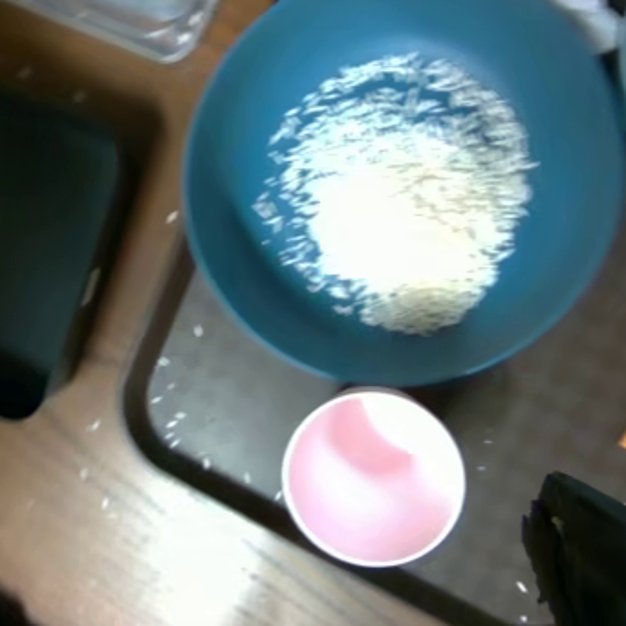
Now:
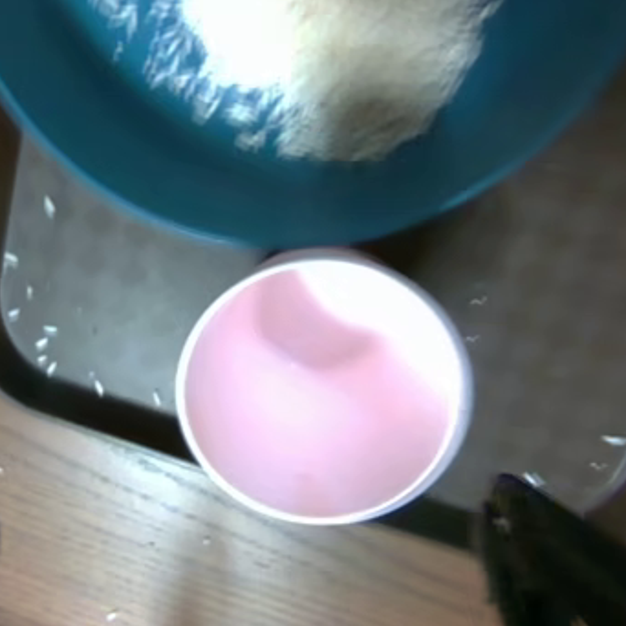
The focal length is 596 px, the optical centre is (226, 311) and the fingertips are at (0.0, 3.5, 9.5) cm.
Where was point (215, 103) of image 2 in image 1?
[322, 283]
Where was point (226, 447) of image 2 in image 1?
[309, 508]
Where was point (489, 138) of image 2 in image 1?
[497, 334]
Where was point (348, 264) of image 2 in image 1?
[397, 400]
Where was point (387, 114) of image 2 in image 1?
[434, 307]
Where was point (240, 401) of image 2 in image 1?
[316, 483]
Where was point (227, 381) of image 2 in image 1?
[310, 467]
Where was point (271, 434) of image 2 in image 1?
[334, 509]
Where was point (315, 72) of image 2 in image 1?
[390, 275]
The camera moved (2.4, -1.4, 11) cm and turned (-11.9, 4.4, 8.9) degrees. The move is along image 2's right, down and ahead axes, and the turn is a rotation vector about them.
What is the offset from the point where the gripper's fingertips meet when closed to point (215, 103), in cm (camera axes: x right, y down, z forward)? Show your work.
Same point in image 1: (322, 283)
Lens distortion: small
With the camera's turn undone = (322, 283) rotated by (11.9, -4.4, -8.9) degrees = (263, 146)
Disparity in x = 263 - 215 = 48 px
Pixels from centre = 263 - 226 = 37 px
Depth = (focal length · move right - pixels from centre · move ahead) / disparity = (596 · 2.4 - 37 · 11) / 48 = (1430.4 - 407) / 48 = 1023.4 / 48 = 21.3 cm
Right of the camera = (x - centre x) · depth / focal length = (215 - 226) · 21.3 / 596 = -0.4 cm
Down from the camera = (y - centre y) · depth / focal length = (103 - 311) · 21.3 / 596 = -7.4 cm
Offset = (right, down, depth) - fingertips = (-0.4, -7.4, 21.3) - (0.0, 3.5, 9.5) = (-0.4, -10.9, 11.8) cm
Would closing now pinch that exact spot? no
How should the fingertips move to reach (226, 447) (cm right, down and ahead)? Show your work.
Same point in image 1: (309, 508)
Lens distortion: small
With the camera's turn undone = (309, 508) rotated by (11.9, -4.4, -8.9) degrees = (279, 366)
Disparity in y = 366 - 447 = -81 px
Pixels from centre = 366 - 311 = 55 px
Depth = (focal length · move down - pixels from centre · move ahead) / disparity = (596 · (-1.4) - 55 · 11) / (-81) = (-834.4 - 605) / (-81) = -1439.4 / (-81) = 17.8 cm
Right of the camera = (x - centre x) · depth / focal length = (226 - 226) · 17.8 / 596 = 0.0 cm
Down from the camera = (y - centre y) · depth / focal length = (447 - 311) · 17.8 / 596 = 4.1 cm
Offset = (right, down, depth) - fingertips = (0.0, 4.1, 17.8) - (0.0, 3.5, 9.5) = (0.0, 0.6, 8.3) cm
Would closing now pinch that exact spot? no
